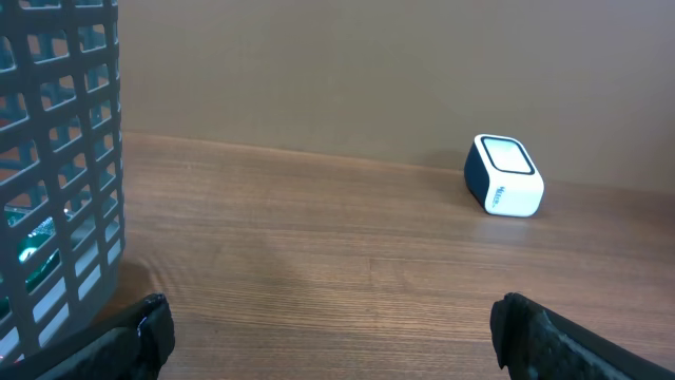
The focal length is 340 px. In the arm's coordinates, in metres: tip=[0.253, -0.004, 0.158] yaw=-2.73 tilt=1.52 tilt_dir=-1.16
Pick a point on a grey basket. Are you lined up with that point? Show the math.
Grey basket: pixel (78, 175)
Going straight down, the gripper lands: below the image
Gap right in the image ≈ -0.158 m
Gap up in the image ≈ 0.121 m
Image right, in the arm's axes = (cos(yaw), sin(yaw)) = (cos(-2.73), sin(-2.73)) = (-0.916, -0.400)
Image up, in the arm's axes = (-sin(yaw), cos(yaw)) = (0.400, -0.916)
Move = gap right × image right + gap up × image up = -0.158 × (-0.916, -0.400) + 0.121 × (0.400, -0.916) = (0.193, -0.048) m
New position = tip + move = (0.253, -0.004) + (0.193, -0.048) = (0.446, -0.052) m
Length of the move = √(0.193² + (-0.048)²) = 0.199 m
Lined up (within 0.02 m)? 0.199 ≥ 0.02, so no
